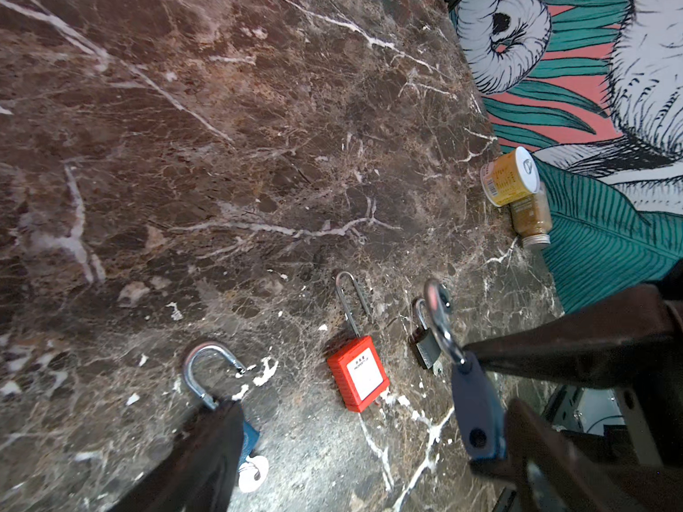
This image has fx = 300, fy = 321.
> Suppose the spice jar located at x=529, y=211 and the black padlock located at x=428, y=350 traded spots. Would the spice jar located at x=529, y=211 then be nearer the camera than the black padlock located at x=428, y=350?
yes
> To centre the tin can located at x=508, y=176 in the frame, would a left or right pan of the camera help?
right
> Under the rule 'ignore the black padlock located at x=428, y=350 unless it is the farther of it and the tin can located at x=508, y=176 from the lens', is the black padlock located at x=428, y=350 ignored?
yes
